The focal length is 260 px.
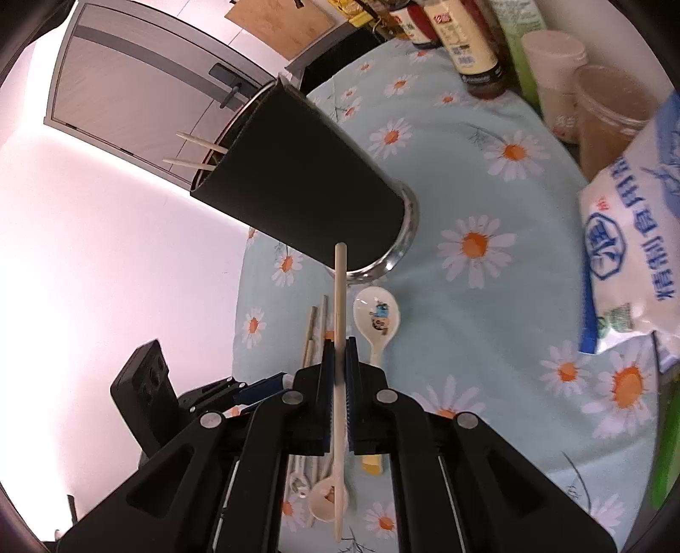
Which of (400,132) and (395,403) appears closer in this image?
(395,403)

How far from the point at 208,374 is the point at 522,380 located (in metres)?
1.56

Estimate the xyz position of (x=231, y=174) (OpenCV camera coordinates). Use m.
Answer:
(-0.060, -0.060, 0.131)

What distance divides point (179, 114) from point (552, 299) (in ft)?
4.92

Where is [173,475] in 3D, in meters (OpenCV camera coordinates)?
(-0.046, 0.054, 0.046)

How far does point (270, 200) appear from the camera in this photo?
15.4 centimetres

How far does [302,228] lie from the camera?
0.18 m

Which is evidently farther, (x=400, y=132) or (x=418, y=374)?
(x=400, y=132)

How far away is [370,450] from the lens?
0.07 metres

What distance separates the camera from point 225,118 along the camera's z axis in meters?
1.03

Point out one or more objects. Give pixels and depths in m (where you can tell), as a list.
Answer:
- salt bag (629, 238)
- single chopstick (339, 306)
- black utensil holder (306, 187): 0.155 m

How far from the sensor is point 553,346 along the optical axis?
0.12 meters

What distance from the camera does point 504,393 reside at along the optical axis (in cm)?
13.4

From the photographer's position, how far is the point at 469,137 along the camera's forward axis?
20.7cm

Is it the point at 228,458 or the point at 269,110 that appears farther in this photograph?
the point at 269,110

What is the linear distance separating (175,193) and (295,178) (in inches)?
64.94

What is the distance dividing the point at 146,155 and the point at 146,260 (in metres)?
0.63

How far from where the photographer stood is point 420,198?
0.750 feet
